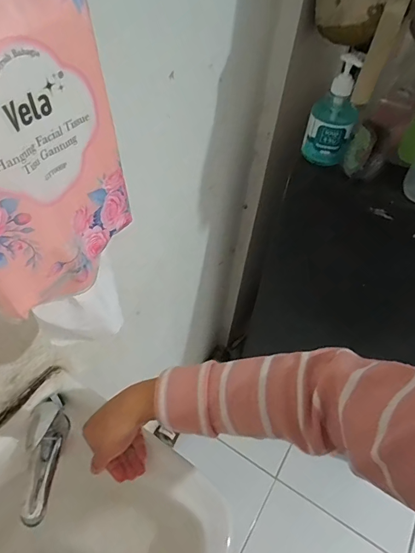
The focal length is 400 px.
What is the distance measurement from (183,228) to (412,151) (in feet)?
1.354

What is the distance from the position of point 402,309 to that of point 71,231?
2.622ft

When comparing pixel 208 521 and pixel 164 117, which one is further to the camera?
pixel 164 117

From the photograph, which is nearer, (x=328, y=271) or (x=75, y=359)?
(x=75, y=359)

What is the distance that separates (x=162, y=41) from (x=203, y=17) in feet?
0.216

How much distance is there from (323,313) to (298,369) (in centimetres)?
73.4

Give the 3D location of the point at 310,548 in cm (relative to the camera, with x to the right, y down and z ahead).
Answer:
(30.5, 81.0, 121.0)

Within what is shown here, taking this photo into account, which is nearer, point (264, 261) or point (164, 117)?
point (164, 117)

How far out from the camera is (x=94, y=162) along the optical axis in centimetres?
30.7

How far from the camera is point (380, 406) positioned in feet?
1.014

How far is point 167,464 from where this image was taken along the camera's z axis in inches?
20.40

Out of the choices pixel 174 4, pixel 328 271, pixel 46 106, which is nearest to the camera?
pixel 46 106

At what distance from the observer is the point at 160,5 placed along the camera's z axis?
21.28 inches

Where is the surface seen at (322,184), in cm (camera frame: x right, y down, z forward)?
(21.5, -17.5, 75.2)

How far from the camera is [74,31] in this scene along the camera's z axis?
0.824 ft

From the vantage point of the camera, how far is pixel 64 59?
9.85 inches

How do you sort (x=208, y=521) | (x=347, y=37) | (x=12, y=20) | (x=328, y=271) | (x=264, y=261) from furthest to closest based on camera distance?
(x=264, y=261)
(x=328, y=271)
(x=347, y=37)
(x=208, y=521)
(x=12, y=20)

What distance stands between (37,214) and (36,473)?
344 mm

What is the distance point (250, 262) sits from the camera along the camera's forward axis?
111.9 cm

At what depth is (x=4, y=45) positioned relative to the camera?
0.705 feet

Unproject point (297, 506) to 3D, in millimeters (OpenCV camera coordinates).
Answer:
(304, 779, 1370)

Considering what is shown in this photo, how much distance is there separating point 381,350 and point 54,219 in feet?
3.141

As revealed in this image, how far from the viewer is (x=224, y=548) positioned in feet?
1.554
